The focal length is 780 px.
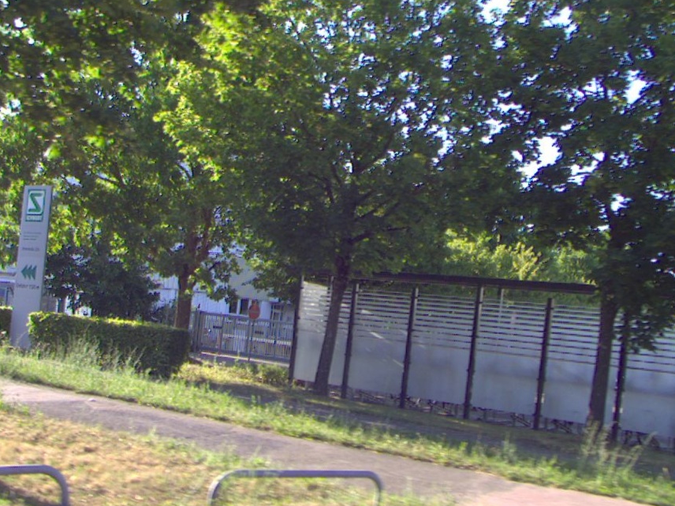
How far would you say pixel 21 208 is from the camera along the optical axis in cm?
2095

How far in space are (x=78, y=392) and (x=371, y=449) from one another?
5.02 metres

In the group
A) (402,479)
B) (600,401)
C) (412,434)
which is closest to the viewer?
(402,479)

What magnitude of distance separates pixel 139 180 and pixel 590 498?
1542 centimetres

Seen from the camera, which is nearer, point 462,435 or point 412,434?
point 412,434

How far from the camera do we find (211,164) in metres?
14.3

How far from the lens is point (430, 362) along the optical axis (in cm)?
1745

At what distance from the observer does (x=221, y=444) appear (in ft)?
28.7

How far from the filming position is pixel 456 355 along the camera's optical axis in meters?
17.2

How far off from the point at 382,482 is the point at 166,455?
2190 millimetres

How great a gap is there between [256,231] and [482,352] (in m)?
5.47

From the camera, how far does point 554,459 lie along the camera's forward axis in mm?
10157

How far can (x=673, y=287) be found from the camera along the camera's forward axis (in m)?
12.5

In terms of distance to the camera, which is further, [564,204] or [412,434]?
[564,204]

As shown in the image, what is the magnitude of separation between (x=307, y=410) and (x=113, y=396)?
3.57 meters

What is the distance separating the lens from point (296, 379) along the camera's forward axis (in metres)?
18.9

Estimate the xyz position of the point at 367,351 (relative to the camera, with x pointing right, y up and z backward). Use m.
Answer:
(0.67, -2.22, -18.15)

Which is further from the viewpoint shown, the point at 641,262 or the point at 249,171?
the point at 249,171

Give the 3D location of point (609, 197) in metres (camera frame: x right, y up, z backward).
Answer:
(4.26, 0.80, -12.88)

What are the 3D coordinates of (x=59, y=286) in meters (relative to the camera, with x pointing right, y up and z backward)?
(-13.09, -1.51, -35.71)

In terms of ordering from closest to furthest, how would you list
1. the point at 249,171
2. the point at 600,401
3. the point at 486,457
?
the point at 486,457
the point at 600,401
the point at 249,171

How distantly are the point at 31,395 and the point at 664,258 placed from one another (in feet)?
33.2

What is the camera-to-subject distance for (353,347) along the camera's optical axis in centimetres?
1833
